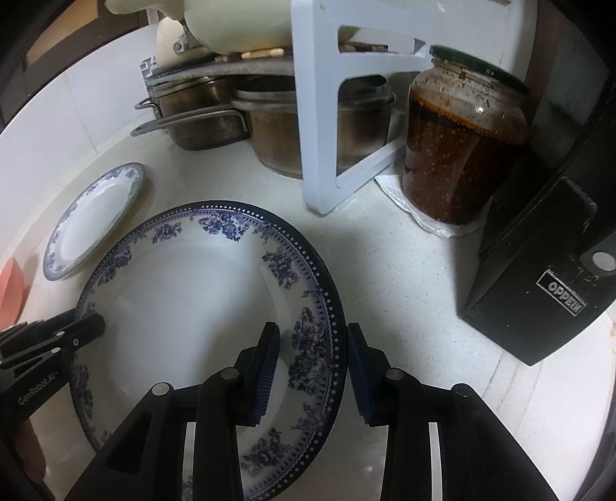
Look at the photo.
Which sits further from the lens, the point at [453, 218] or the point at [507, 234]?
The point at [453, 218] is further.

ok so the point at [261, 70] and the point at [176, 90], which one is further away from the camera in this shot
That's the point at [176, 90].

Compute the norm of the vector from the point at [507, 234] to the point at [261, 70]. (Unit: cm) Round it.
Looks like 18 centimetres.

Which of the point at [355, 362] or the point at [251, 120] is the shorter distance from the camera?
The point at [355, 362] is closer.

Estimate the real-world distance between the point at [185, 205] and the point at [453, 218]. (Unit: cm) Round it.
I get 22 centimetres.

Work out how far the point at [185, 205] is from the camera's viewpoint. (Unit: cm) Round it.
Close to 17 centimetres.

